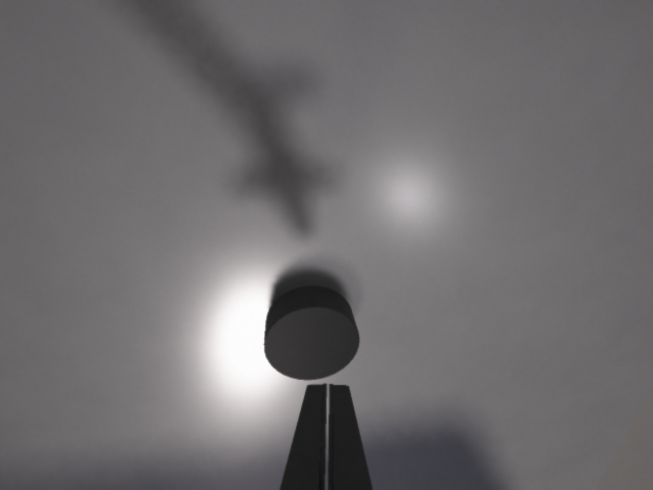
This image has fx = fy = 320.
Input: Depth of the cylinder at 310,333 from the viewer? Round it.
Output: 19 centimetres
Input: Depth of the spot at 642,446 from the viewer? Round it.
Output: 154 centimetres
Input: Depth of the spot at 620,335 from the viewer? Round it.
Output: 26 centimetres
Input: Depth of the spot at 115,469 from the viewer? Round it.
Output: 26 centimetres
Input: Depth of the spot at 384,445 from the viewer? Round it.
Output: 29 centimetres
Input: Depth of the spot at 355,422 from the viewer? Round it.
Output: 11 centimetres
